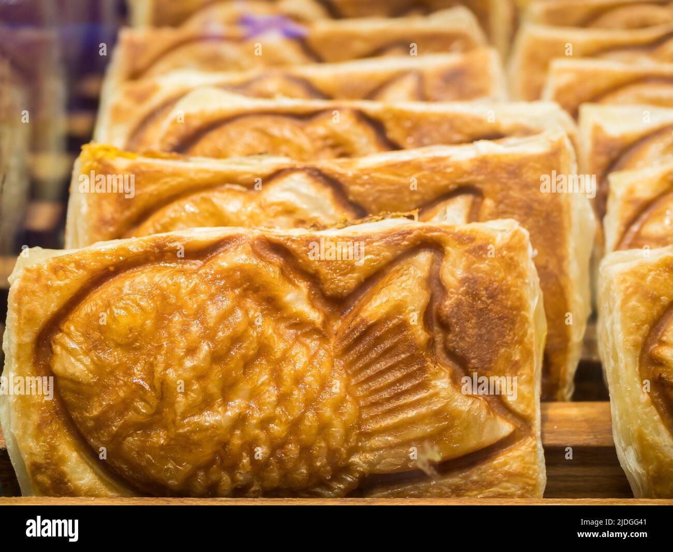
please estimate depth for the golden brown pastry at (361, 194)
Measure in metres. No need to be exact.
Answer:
0.32 m.
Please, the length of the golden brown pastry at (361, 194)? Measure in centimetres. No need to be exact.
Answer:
Probably 16 cm.
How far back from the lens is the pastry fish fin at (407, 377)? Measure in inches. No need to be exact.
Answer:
I'd say 11 in.
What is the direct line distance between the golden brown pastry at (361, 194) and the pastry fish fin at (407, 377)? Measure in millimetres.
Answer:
~61 mm
